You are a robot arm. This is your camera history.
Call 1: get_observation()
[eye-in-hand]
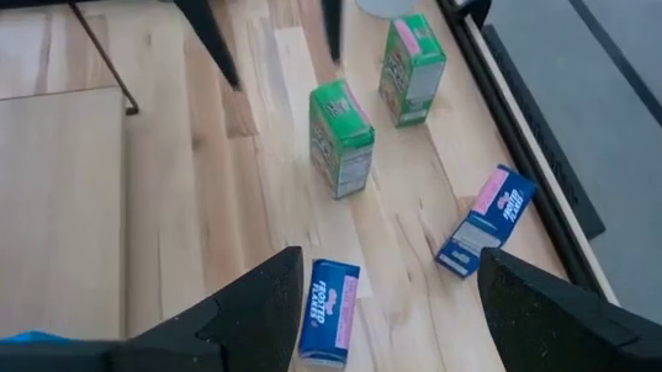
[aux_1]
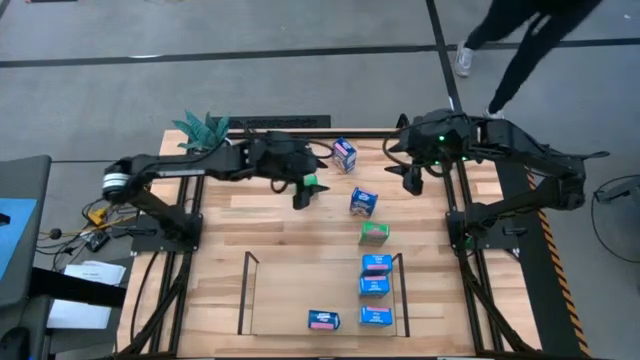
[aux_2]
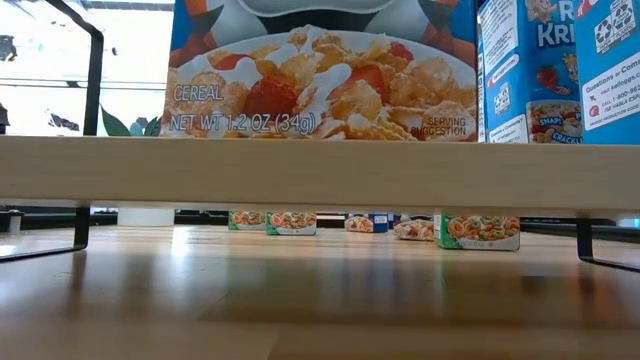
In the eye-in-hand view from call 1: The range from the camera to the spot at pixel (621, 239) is 56.6 inches.
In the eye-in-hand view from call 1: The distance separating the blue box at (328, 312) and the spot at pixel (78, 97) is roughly 16.3 inches.
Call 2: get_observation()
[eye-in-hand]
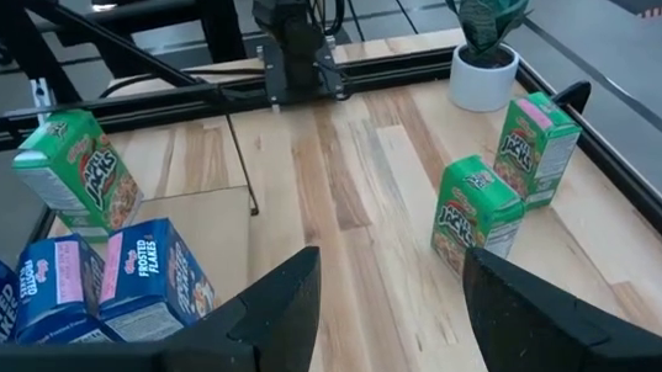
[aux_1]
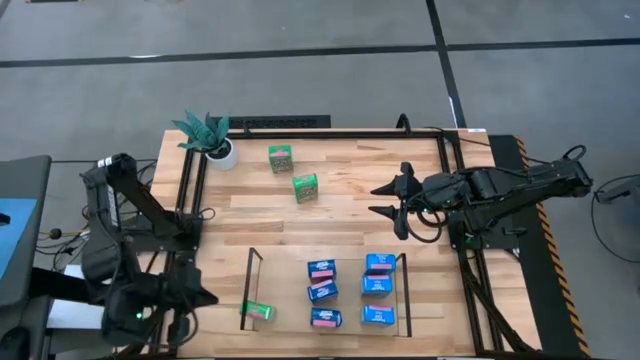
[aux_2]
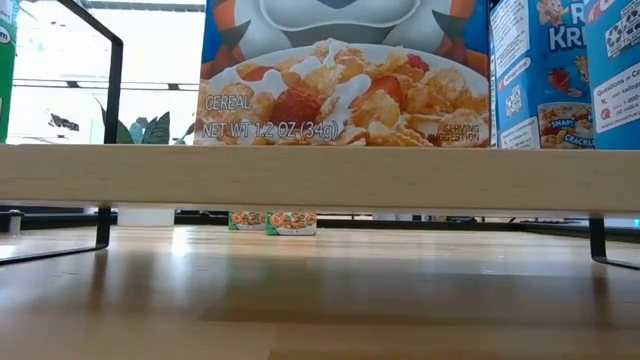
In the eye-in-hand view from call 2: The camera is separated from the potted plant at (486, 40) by 22.8 inches.
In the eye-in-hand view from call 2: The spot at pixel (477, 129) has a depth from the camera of 23.8 inches.
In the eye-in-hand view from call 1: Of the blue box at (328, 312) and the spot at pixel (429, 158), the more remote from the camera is the spot at pixel (429, 158).
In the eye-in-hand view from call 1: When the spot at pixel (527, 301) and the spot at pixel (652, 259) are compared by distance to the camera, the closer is the spot at pixel (527, 301).
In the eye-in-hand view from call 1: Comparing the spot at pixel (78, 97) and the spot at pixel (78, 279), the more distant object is the spot at pixel (78, 97).
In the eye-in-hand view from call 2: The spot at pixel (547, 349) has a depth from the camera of 2.5 inches.
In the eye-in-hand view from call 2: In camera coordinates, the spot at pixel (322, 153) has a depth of 23.7 inches.
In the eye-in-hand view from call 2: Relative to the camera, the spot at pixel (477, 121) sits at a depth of 24.4 inches.
